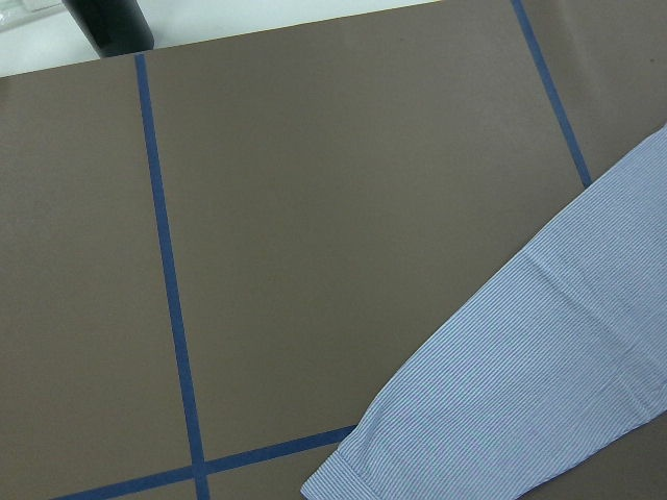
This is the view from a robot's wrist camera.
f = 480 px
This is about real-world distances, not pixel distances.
est. distance point 597,385 to point 550,254 - 11.9 centimetres
point 265,342 z distance from camera - 41.7 centimetres
point 597,385 observed depth - 41.5 centimetres
est. distance point 265,342 to point 104,259 - 16.2 centimetres
point 550,254 depth - 44.4 centimetres
point 435,481–point 433,252 distance - 19.2 centimetres
depth reading for point 435,481 - 38.6 centimetres
point 77,148 range from camera - 45.8 centimetres
